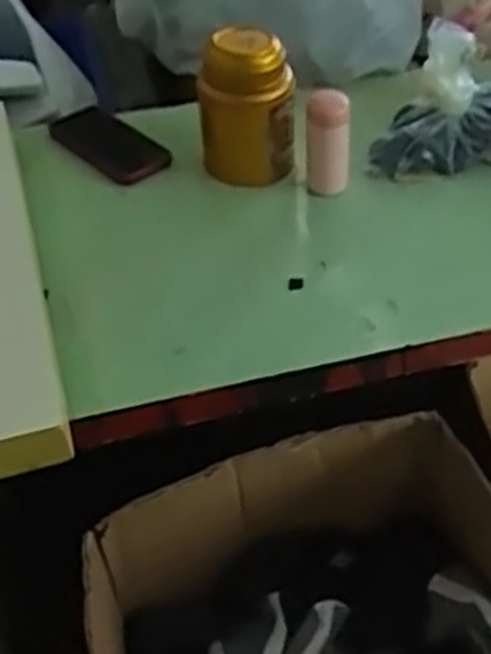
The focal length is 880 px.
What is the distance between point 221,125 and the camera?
107.5cm

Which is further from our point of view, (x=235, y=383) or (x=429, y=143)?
(x=429, y=143)

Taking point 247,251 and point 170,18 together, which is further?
point 170,18

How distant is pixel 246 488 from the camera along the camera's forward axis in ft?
3.450

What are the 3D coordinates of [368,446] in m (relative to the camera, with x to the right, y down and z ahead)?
(0.149, 0.145, 1.053)

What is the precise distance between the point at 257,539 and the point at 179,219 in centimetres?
41.8

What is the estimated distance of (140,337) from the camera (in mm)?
951

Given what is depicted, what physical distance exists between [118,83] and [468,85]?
0.570m

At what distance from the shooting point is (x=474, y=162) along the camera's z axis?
3.660ft

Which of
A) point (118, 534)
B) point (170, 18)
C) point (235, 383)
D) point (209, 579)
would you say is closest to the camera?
point (235, 383)

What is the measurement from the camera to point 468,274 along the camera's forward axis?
3.232 ft

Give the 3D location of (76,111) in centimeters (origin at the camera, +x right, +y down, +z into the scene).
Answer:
(-23.3, -29.8, 129.9)

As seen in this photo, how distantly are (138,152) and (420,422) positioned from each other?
49.9 cm

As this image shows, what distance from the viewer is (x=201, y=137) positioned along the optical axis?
3.756 feet

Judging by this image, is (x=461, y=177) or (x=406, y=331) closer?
(x=406, y=331)

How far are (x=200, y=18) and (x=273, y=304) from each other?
0.493 metres

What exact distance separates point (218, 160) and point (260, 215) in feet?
0.324

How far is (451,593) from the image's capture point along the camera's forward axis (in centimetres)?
105.5

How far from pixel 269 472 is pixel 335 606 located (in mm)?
221

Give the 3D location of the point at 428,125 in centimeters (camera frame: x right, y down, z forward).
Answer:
(23.1, -25.3, 111.5)

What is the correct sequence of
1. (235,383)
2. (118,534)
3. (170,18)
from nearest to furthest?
(235,383) < (118,534) < (170,18)

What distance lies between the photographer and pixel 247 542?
44.71 inches

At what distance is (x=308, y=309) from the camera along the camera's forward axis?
97.9 cm
